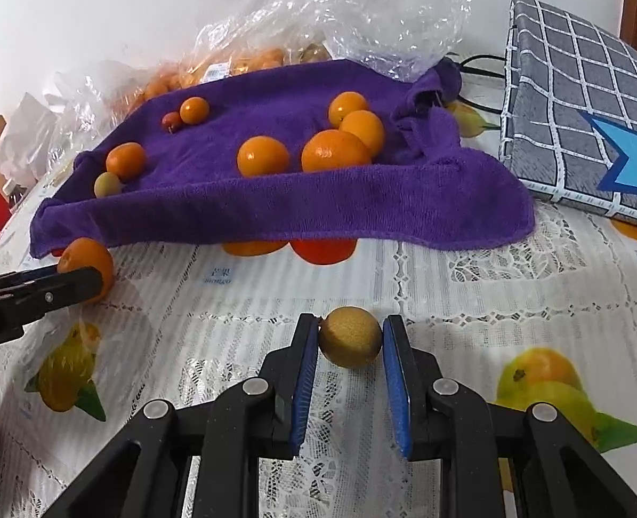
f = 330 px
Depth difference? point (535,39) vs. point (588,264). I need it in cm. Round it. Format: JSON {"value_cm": 9}
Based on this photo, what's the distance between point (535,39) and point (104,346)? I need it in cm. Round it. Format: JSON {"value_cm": 43}
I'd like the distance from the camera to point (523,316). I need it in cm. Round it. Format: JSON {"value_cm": 13}
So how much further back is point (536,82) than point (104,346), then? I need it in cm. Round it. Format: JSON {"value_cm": 4}
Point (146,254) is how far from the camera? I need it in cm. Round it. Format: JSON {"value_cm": 21}
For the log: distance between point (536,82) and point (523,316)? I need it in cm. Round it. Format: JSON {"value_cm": 21}
